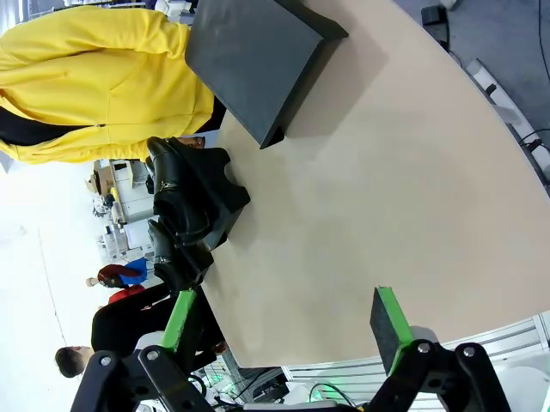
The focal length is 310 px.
How much distance separates the camera from the bare stand @ (253, 56)?

Approx. 1.3 ft

Is the spot at (81, 211) or is the spot at (271, 11) the farther one from the camera?

The spot at (81, 211)

Identify the one closer to the camera: the spot at (76, 223) or the spot at (226, 333).

The spot at (226, 333)

